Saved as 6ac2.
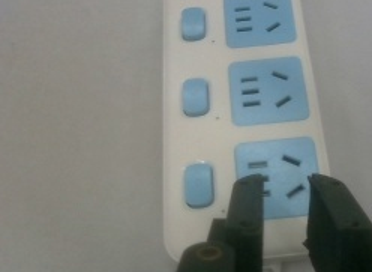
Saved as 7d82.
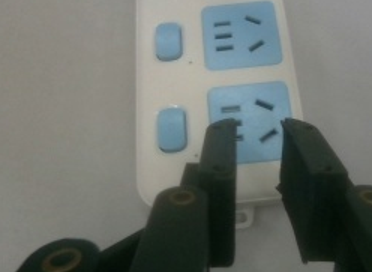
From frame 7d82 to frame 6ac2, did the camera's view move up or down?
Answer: Up
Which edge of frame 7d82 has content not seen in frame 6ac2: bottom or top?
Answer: Bottom
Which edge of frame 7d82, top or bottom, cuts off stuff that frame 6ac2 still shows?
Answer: Top
